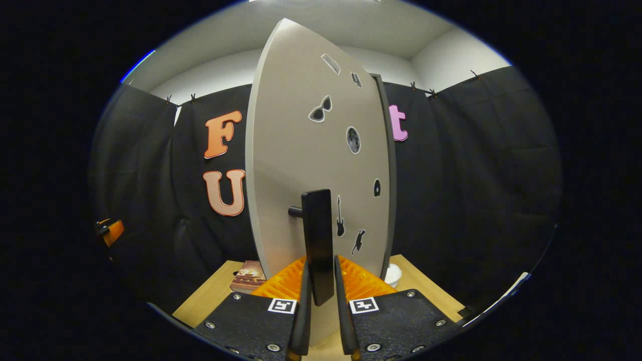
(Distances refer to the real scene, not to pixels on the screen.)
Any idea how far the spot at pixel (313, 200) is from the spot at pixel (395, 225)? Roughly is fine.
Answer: roughly 100 centimeters
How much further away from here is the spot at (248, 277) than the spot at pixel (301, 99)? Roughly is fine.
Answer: roughly 36 centimeters
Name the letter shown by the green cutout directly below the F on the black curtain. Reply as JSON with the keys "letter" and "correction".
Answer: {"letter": "U", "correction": "The cutout below the F is orange or pinkish, not green."}
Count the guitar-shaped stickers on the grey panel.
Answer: There is one guitar-shaped sticker on the panel.
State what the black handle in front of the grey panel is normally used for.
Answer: It is normally gripped to pull or push a door open or closed.
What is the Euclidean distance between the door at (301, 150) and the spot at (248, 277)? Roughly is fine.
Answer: roughly 68 centimeters
